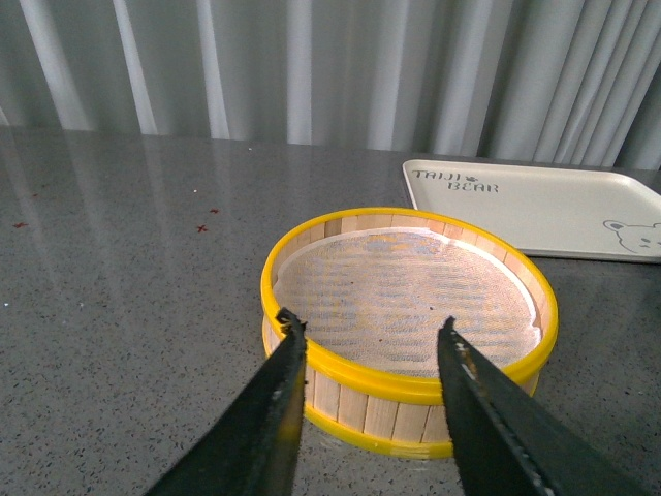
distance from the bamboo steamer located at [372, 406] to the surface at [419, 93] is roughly 62 centimetres
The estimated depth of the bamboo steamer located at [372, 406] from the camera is 24 centimetres.
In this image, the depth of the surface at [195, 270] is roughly 42 centimetres.
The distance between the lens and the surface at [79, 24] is 69 centimetres.
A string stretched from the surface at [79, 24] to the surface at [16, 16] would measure 10 centimetres.
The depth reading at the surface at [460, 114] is 72 centimetres.
